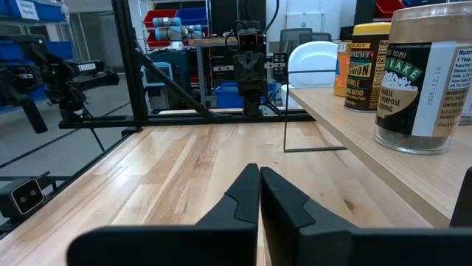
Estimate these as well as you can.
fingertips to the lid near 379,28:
27.0 cm
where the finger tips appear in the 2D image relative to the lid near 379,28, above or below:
below
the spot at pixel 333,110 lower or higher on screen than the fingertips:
higher
